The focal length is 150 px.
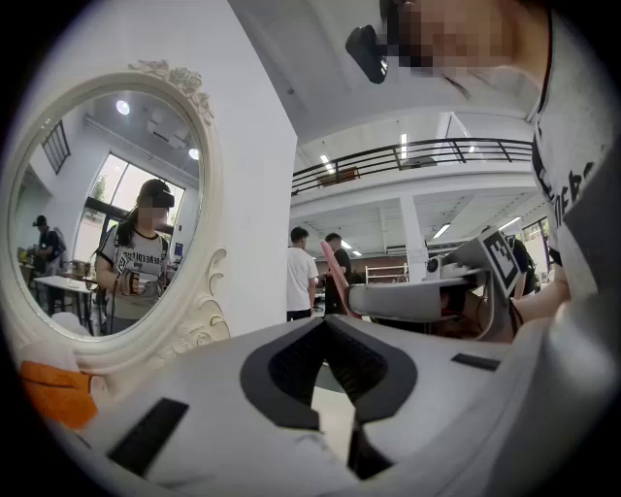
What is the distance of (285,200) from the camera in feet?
2.167

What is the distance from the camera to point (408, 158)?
258.4 cm

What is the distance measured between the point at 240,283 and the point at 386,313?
396 mm

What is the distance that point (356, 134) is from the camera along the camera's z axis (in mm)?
2997

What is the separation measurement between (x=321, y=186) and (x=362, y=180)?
94.3cm

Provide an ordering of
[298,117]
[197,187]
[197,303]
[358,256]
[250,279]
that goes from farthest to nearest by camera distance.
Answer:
[358,256]
[298,117]
[250,279]
[197,187]
[197,303]

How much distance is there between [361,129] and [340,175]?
4.518 ft

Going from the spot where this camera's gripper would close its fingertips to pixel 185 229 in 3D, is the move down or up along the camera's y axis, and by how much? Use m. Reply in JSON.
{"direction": "up", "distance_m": 0.096}

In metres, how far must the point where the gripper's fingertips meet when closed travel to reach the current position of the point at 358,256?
5.304

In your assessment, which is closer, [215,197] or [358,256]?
[215,197]

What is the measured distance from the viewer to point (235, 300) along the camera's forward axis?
1.169 feet

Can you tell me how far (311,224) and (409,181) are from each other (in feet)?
8.164

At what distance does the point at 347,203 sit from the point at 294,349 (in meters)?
2.846

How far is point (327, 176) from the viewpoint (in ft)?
10.022

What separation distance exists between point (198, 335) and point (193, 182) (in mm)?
364

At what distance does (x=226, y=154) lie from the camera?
1.151 feet

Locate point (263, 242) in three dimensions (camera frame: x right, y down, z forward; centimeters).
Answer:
(-17.8, -1.9, 49.3)

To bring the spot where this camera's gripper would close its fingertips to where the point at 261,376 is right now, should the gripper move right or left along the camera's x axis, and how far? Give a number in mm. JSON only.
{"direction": "left", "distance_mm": 29}

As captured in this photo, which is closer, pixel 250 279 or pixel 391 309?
pixel 391 309

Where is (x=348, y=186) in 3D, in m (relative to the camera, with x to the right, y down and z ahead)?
(0.654, -1.168, 2.660)

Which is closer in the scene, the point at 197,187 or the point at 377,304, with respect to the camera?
the point at 377,304

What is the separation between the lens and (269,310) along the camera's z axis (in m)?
0.479

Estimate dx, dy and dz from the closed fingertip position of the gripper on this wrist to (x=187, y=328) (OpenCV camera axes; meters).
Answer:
(-0.269, 0.113, 0.112)

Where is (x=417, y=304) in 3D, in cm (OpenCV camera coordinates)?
(6.3, 3.5, 7.6)

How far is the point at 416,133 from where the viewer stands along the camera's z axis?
8.772 ft

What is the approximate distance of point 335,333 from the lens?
9.2cm

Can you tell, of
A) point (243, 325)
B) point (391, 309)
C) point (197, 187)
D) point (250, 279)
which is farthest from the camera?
point (250, 279)
